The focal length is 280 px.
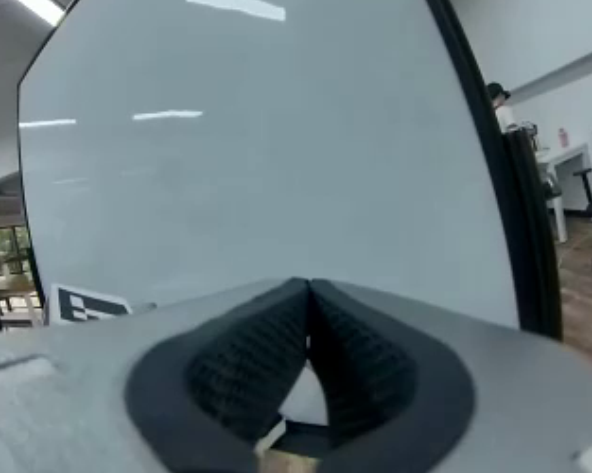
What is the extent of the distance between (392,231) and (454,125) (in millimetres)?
118

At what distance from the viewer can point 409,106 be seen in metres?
0.23

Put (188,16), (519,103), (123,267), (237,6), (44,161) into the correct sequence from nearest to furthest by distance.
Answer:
(237,6), (188,16), (123,267), (44,161), (519,103)

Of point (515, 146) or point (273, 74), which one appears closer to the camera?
point (515, 146)

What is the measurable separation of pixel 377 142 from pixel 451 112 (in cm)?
7.6

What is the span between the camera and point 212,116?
13.02 inches

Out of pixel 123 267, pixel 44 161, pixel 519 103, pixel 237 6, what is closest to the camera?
pixel 237 6

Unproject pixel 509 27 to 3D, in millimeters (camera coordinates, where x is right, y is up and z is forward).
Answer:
(2137, 1864, 1841)

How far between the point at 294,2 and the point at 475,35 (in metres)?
3.48

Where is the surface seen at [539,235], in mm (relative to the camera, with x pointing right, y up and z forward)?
(212, -14, 211)

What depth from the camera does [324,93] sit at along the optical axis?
26.4 centimetres

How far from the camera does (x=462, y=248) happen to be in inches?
10.03

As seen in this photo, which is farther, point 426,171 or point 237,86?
point 237,86

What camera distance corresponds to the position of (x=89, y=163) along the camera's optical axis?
493mm

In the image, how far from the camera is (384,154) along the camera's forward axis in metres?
0.26

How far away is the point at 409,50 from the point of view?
0.708 ft

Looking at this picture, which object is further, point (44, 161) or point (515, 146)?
point (44, 161)

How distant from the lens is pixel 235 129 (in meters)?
0.32

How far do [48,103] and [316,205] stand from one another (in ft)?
2.51

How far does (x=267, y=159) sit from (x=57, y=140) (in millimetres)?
603

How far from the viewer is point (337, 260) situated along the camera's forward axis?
313 mm

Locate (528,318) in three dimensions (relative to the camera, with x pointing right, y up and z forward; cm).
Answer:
(22.0, -9.6, 24.2)

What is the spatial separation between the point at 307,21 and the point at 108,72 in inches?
15.78
